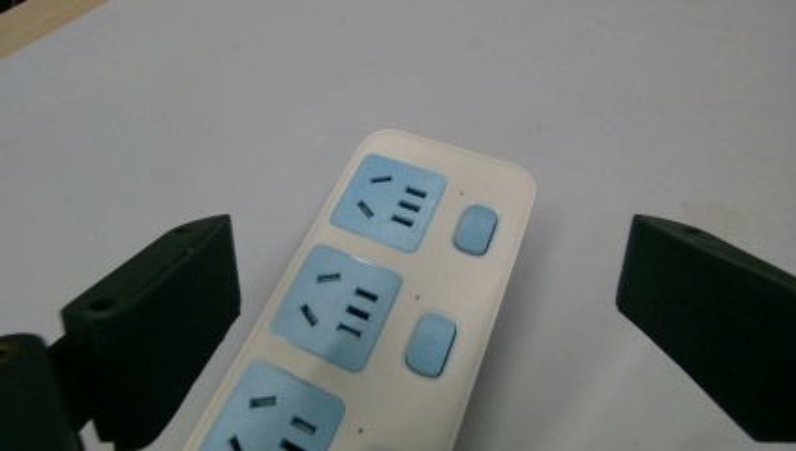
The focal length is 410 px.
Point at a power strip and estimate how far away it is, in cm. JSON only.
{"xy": [413, 311], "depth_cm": 12.9}
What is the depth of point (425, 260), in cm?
13.7
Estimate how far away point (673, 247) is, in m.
0.080
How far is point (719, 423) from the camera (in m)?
0.135
